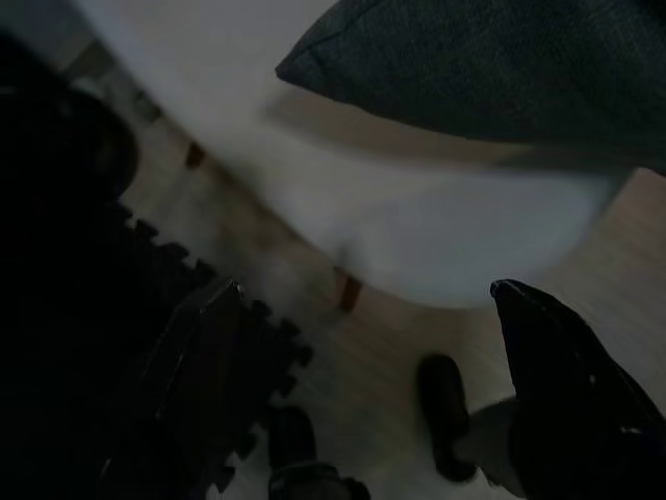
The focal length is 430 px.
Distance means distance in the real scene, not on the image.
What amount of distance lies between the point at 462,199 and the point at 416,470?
51.5 cm

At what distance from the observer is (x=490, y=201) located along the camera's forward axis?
28.0 centimetres

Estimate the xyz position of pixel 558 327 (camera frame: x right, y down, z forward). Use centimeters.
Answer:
(4.2, 1.5, 8.0)

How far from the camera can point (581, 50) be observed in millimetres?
132

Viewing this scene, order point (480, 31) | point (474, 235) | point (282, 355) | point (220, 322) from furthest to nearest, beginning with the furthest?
point (282, 355)
point (474, 235)
point (480, 31)
point (220, 322)

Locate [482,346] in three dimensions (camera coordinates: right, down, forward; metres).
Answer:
(0.238, 0.157, 0.688)

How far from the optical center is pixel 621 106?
0.474 feet

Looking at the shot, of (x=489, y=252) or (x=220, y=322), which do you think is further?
(x=489, y=252)

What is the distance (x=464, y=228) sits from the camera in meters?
0.276

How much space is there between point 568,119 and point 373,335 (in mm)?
535

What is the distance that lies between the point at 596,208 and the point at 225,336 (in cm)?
29.5

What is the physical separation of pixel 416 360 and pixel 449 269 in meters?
0.431

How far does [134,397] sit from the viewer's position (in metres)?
0.068

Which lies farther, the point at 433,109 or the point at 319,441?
the point at 319,441

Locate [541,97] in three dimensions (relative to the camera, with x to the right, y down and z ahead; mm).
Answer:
(74, -55, 151)

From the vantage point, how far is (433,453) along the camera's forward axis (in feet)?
2.110

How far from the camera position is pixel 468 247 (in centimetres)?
27.5

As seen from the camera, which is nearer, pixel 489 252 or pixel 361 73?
pixel 361 73

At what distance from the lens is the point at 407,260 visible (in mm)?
267

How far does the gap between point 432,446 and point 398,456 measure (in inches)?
2.16

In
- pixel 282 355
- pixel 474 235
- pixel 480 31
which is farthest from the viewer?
pixel 282 355

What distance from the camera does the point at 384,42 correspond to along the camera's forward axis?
0.494ft
